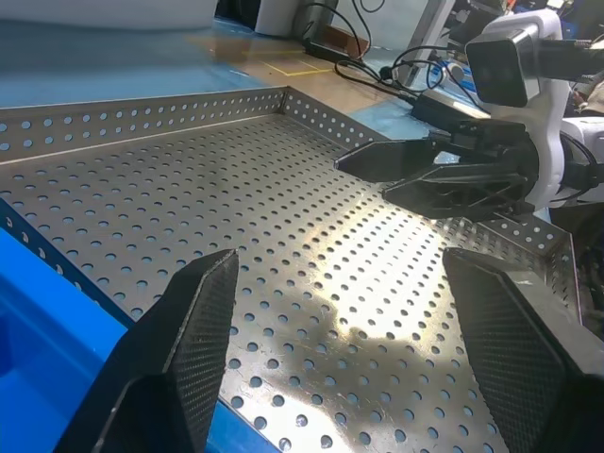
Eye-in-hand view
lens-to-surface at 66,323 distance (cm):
11.8
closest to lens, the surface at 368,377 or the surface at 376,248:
surface at 368,377
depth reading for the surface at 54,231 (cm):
22.4
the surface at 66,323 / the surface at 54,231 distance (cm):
13.5
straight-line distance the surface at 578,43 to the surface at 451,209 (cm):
10.3
